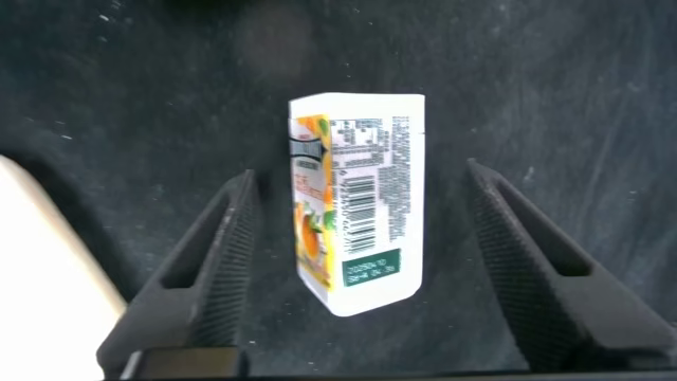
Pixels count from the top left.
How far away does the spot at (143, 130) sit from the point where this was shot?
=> Approximately 12.0 cm.
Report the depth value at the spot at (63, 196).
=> Approximately 11.1 cm.
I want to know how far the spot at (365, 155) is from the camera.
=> Approximately 11.6 cm.
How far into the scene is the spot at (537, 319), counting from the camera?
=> Approximately 7.3 cm.
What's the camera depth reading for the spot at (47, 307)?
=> Approximately 9.7 cm.
